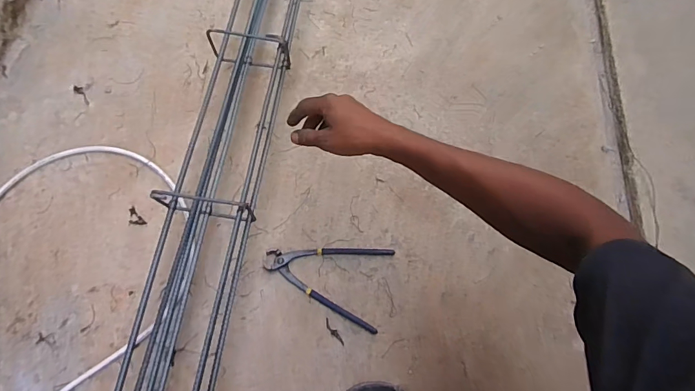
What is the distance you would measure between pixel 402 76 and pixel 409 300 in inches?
18.29

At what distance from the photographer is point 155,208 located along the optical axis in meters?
0.718

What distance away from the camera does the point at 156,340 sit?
56.7cm

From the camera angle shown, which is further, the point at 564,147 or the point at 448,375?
the point at 564,147

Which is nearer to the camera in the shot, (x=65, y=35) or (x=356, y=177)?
(x=356, y=177)

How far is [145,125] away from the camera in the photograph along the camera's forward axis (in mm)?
792

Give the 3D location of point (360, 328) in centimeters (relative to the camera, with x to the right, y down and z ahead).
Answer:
(2.1, 21.2, 65.3)

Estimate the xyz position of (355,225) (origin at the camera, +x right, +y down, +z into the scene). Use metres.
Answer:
(0.014, 0.053, 0.723)

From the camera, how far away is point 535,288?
69.6cm

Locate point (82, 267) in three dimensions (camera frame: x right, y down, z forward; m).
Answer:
(-0.435, 0.119, 0.675)

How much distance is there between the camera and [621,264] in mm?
300

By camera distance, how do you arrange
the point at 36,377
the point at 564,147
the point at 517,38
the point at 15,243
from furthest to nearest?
the point at 517,38 > the point at 564,147 > the point at 15,243 > the point at 36,377

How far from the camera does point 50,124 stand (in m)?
0.782

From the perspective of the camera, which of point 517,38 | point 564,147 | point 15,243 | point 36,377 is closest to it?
point 36,377

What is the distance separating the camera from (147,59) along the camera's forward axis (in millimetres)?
856

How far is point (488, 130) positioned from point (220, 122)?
1.684ft

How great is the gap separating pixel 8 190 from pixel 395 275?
0.698m

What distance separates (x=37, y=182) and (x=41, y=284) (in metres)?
0.191

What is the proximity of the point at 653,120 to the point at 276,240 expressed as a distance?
79.0 cm

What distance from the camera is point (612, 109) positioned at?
86.9 centimetres

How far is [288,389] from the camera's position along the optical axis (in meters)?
0.620

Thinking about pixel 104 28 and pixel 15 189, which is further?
pixel 104 28

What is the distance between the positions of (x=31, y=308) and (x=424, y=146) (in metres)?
0.667
